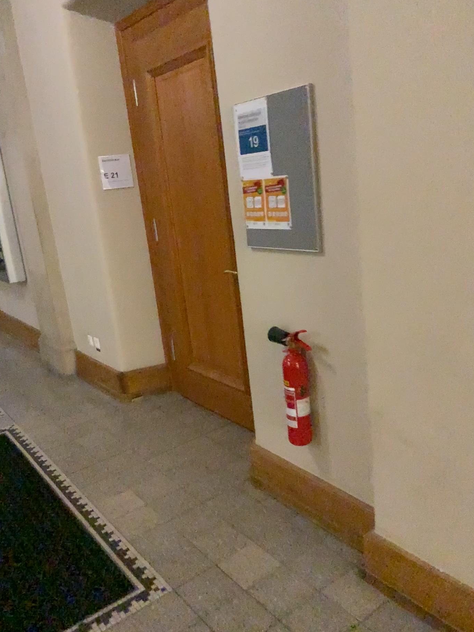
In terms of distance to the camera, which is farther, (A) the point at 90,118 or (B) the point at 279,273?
(A) the point at 90,118

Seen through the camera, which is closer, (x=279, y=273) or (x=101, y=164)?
(x=279, y=273)

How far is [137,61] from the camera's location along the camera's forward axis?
11.3 ft

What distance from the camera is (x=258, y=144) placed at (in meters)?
2.20

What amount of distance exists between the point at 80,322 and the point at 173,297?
1.12m

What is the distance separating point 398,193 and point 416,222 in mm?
102

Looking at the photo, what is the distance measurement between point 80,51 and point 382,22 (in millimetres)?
2561

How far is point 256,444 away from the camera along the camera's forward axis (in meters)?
2.72

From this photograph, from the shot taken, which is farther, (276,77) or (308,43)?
(276,77)

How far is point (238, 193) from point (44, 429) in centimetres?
227

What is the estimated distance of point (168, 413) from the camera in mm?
3748

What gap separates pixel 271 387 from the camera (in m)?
2.53

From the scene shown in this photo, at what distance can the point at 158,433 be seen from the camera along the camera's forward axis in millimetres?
3461

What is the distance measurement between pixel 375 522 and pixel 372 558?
5.0 inches

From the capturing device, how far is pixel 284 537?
2.37 m

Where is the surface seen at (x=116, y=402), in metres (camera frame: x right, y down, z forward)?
(-0.88, 0.63, 4.01)

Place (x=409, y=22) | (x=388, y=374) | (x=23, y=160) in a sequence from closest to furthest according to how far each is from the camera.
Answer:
(x=409, y=22) → (x=388, y=374) → (x=23, y=160)

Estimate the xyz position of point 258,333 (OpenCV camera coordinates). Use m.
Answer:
(0.10, 0.08, 2.53)

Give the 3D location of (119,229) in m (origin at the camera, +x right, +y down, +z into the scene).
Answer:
(-0.82, -0.60, 3.81)

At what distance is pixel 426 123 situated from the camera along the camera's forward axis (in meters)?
1.46

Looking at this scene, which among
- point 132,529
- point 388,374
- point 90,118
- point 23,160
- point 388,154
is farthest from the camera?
point 23,160

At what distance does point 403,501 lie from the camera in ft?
6.23

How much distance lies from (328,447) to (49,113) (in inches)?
125
